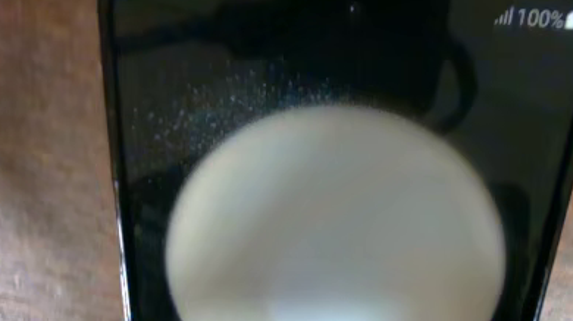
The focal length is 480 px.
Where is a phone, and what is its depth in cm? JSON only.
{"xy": [459, 47], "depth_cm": 6.9}
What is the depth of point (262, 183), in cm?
7.4
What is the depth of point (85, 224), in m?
0.086
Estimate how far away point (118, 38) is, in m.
0.070
